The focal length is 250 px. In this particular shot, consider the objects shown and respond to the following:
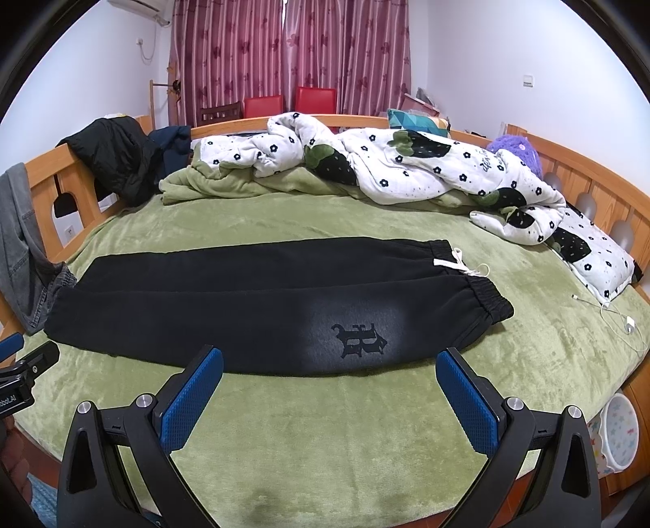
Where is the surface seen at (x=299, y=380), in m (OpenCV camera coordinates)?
(-0.039, 0.133, 0.303)

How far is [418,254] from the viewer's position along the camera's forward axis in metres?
0.513

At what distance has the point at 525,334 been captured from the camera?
34.8 centimetres

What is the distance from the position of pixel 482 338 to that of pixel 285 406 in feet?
1.045

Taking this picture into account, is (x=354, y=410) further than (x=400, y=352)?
No

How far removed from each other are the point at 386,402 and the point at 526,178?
0.786 m

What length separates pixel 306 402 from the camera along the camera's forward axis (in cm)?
27.9

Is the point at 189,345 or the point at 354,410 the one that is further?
the point at 189,345

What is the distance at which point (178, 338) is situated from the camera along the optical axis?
0.319 m

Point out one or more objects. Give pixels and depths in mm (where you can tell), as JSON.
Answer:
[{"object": "white tub", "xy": [617, 435]}, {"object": "white flowered quilt", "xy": [406, 171], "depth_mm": 727}, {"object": "charging cable", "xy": [617, 321]}, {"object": "dark logo", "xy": [360, 335], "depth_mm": 339}]

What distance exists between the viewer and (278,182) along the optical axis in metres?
0.799

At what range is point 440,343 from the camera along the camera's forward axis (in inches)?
12.89

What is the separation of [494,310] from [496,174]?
562mm

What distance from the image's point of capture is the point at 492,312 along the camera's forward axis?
0.339 meters

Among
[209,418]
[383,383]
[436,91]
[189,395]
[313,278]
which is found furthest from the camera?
[436,91]

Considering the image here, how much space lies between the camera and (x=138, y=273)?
0.453m

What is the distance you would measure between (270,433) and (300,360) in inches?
4.06

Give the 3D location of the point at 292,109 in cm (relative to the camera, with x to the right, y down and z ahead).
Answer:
(-34.3, -155.4, 192.2)
